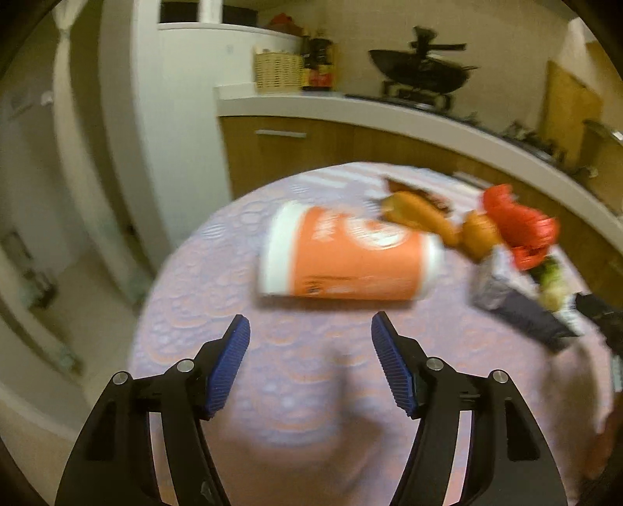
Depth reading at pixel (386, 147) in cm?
43.2
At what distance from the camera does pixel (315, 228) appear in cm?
15.8
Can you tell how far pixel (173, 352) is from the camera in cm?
14.1
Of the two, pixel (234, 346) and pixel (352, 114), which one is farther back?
pixel (352, 114)
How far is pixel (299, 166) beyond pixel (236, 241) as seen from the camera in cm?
33.8
